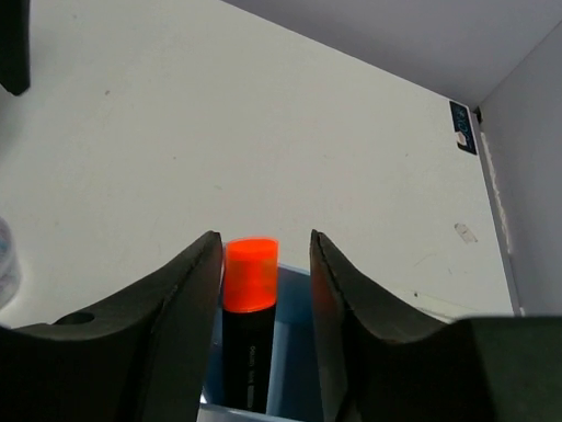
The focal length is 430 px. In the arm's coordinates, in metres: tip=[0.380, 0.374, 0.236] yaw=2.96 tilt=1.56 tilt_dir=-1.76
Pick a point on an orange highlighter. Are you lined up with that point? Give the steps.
Orange highlighter: pixel (252, 257)
Spot straight below the gripper: (155, 389)
Offset right in the picture ~ 0.011 m
Offset up in the picture ~ 0.020 m
Picture right, in the arm's axes = (cos(yaw), sin(yaw)) = (cos(2.96), sin(2.96)) = (-0.984, 0.181)
Picture up, in the arm's axes = (-sin(yaw), cos(yaw)) = (-0.181, -0.984)
Move = offset right * picture right + offset up * picture up = 0.011 * (-0.984, 0.181) + 0.020 * (-0.181, -0.984) = (-0.014, -0.018) m
New position = tip + move = (0.380, 0.374) + (-0.014, -0.018) = (0.366, 0.356) m
Length of the move = sqrt((-0.014)**2 + (-0.018)**2) = 0.023 m
Lined up (within 0.02 m)? 0.023 >= 0.02, so no
